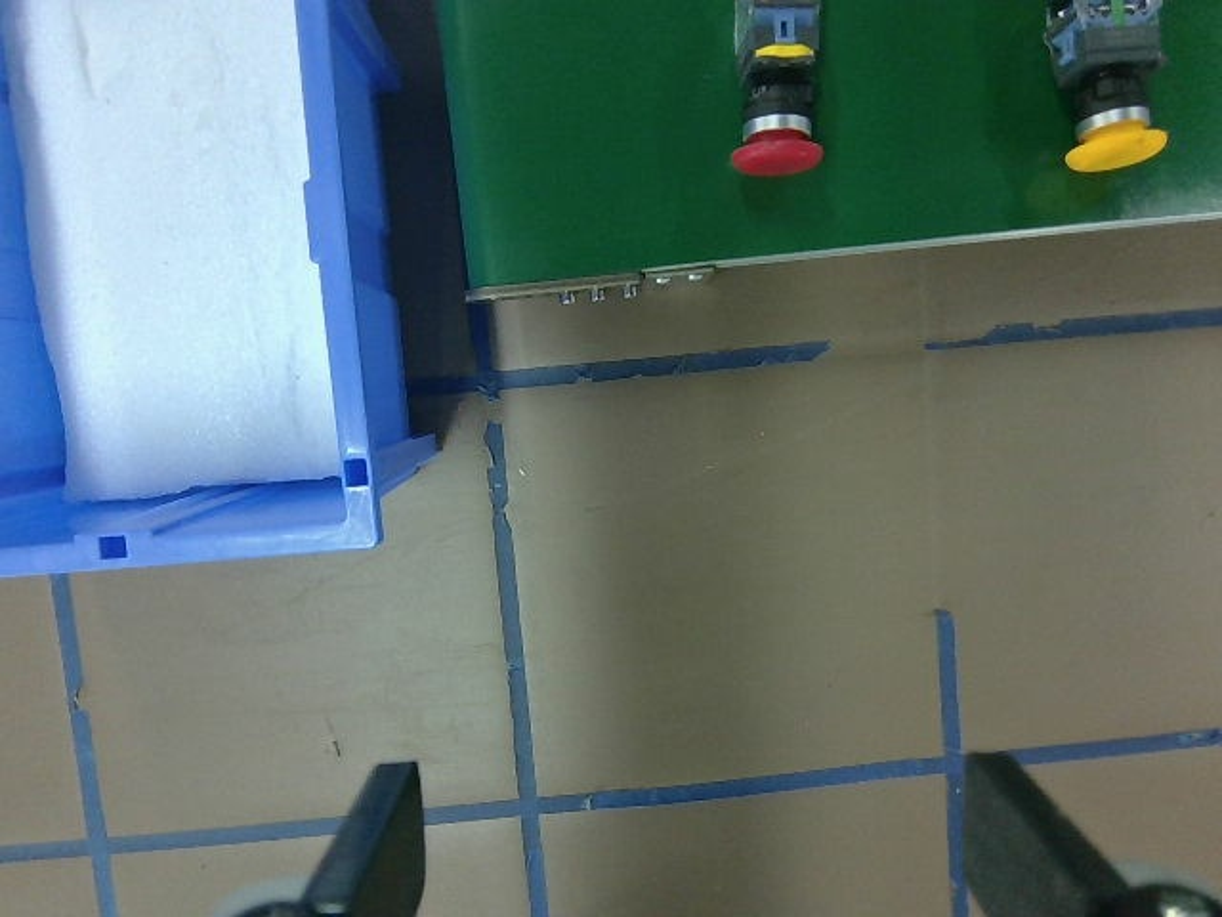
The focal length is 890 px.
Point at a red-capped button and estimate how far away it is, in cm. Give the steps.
Position in the image: (774, 153)
Endpoints: (734, 153), (823, 153)
Span in pixels = 823 - 734 = 89 px
True span ≈ 3.9 cm
Depth = focal length * true span / span in pixels = 890 * 3.9 / 89 = 39.0 cm
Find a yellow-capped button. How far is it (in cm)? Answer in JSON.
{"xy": [1117, 144], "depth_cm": 37.3}
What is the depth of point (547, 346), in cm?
46.9
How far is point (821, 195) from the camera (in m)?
0.396
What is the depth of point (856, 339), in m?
0.474
